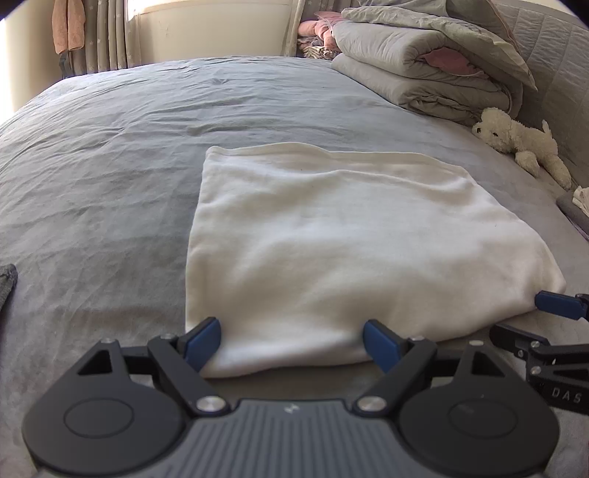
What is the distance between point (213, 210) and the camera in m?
0.196

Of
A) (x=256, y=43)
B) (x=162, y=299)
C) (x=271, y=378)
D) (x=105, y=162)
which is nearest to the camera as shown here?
(x=271, y=378)

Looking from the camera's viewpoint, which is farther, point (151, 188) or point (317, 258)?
point (151, 188)

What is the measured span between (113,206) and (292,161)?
0.185m

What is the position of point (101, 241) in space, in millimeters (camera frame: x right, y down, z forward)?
(-156, -14, 188)

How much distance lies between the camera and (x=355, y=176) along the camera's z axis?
0.277 meters

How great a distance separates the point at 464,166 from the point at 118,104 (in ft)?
2.407

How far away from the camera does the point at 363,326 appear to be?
0.505ft

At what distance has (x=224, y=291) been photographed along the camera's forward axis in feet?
0.538

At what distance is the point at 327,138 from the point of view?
0.364m

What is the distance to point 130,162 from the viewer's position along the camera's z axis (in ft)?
0.914

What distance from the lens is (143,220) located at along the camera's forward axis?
0.210m

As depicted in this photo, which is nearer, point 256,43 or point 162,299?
point 162,299

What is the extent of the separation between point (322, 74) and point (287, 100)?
0.445 meters

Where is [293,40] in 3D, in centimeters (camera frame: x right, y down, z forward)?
(2.7, -173.9, 168.9)

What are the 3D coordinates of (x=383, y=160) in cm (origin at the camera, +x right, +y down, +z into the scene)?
(11.4, -12.1, 31.0)

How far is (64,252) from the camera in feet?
0.576

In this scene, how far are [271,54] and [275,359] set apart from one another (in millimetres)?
2473

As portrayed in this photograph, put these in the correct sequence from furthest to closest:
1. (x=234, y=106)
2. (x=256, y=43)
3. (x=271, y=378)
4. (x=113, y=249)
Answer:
(x=256, y=43) → (x=234, y=106) → (x=113, y=249) → (x=271, y=378)

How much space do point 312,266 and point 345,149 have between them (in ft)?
0.781

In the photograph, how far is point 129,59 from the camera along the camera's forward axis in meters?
1.511

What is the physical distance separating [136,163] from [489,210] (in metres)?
0.423
